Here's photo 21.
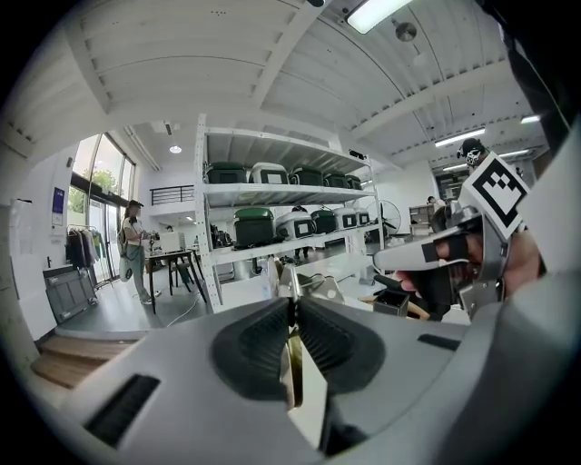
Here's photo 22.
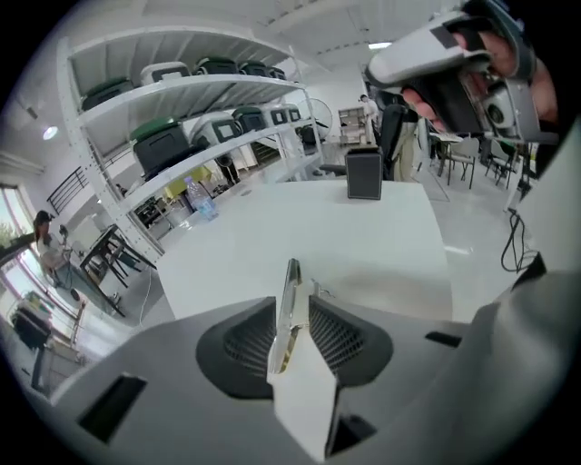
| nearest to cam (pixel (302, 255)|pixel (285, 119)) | pixel (302, 255) |
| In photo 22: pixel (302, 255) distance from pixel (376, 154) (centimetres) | 27 |
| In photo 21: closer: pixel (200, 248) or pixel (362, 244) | pixel (200, 248) |
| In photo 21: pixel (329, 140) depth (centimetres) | 218 |
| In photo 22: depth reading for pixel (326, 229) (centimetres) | 29 |
